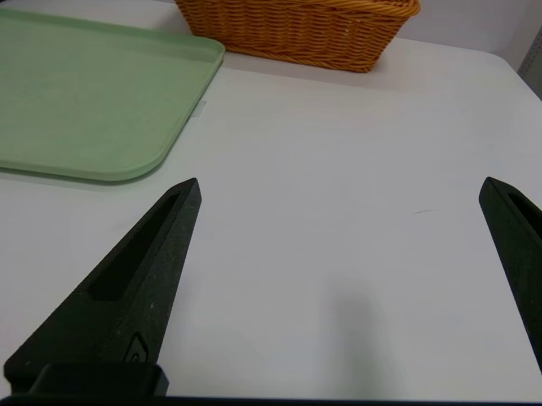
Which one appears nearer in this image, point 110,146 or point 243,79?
point 110,146

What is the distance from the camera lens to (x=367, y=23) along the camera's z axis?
0.386 m

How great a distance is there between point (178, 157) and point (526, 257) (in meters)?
0.256

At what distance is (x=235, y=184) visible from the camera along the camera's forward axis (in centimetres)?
27.6

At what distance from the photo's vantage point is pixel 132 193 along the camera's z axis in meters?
0.262

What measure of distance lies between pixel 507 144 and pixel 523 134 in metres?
0.038

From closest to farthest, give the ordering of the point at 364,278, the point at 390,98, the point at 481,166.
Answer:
the point at 364,278 < the point at 481,166 < the point at 390,98

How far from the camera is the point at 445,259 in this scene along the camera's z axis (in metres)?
0.234

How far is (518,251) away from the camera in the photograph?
0.090 meters

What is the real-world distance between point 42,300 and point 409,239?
220 mm

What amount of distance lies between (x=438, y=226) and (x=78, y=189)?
254 mm

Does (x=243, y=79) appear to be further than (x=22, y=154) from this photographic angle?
Yes

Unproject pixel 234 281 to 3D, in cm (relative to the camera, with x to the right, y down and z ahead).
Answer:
(-2.0, 4.5, 21.4)

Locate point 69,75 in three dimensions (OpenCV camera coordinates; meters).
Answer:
(-0.196, -0.125, 0.379)

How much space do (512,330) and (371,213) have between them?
0.114m

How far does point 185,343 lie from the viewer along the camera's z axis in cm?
18.5

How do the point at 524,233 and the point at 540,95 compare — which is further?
the point at 540,95

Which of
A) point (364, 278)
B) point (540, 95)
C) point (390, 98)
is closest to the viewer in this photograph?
point (364, 278)

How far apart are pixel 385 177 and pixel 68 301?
261mm

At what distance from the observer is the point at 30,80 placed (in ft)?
1.197

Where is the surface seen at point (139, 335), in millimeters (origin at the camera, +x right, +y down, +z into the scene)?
(-27, 28, 79)

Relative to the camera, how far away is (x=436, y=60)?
1.662 feet

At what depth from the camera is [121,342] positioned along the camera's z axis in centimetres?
7.1
